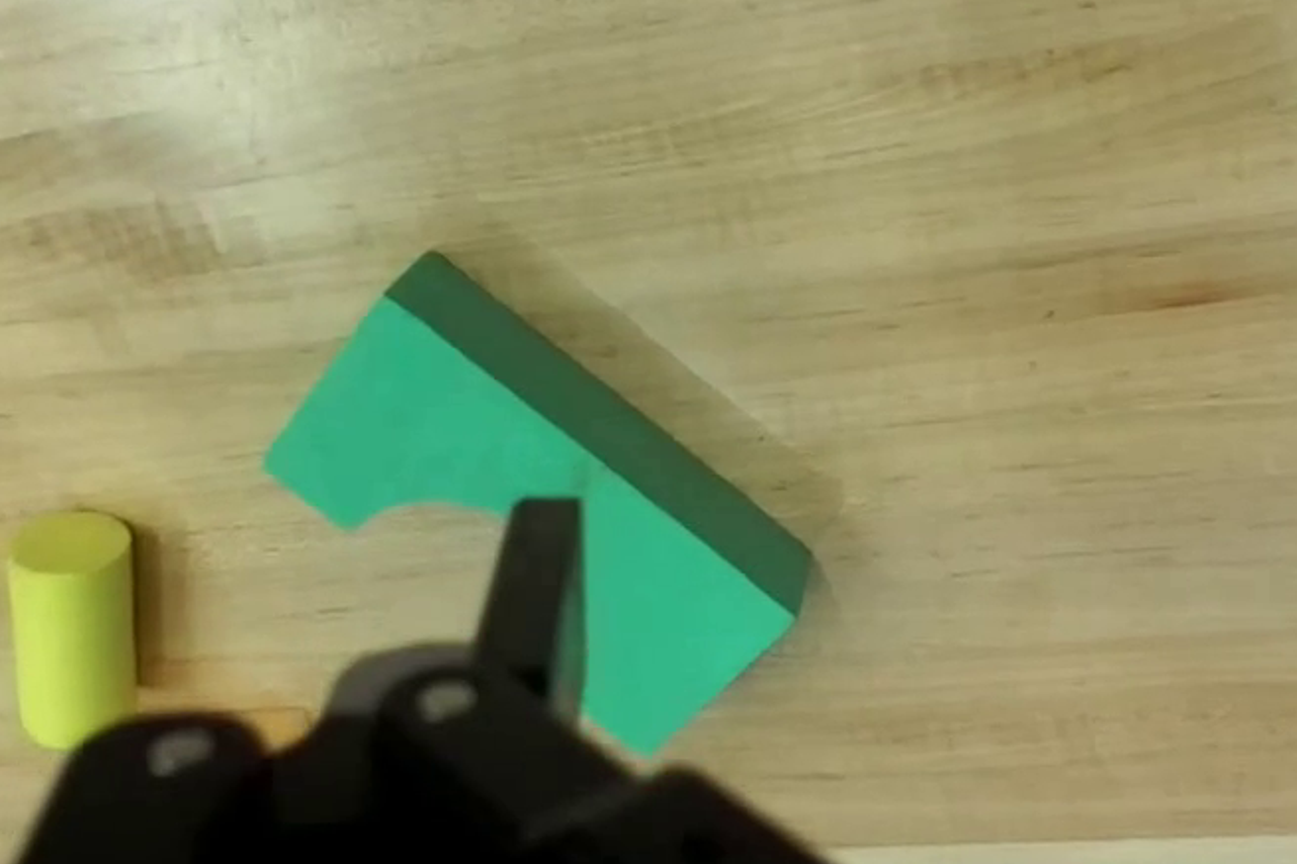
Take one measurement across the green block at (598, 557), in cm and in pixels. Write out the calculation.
Actual size ≈ 15.0 cm
Edge pixels: (339, 352), (742, 671)
Apparent size = sqrt((742 - 339)^2 + (671 - 352)^2) = 514 px
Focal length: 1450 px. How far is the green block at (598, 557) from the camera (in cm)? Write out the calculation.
Distance = focal length * actual size / apparent size = 1450 * 15.0 / 514 = 42.3 cm
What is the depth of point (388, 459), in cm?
42.9
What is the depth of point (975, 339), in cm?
41.7
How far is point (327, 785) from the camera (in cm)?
11.1
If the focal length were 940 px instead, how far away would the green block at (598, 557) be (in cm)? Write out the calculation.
Distance = focal length * actual size / apparent size = 940 * 15.0 / 514 = 27.4 cm
